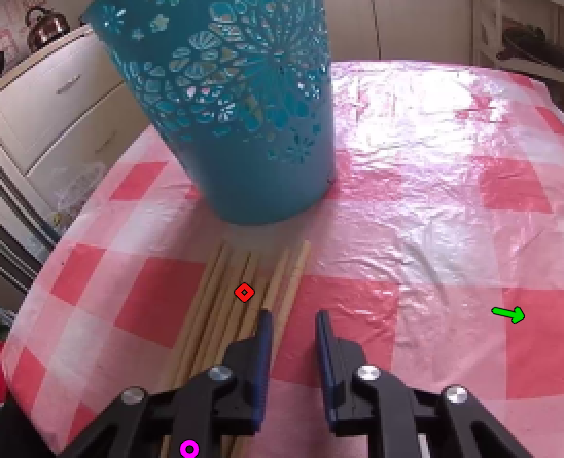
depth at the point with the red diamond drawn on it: 15 cm
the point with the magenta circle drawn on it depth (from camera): 5 cm
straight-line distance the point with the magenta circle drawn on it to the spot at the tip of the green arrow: 14 cm
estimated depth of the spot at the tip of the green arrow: 10 cm
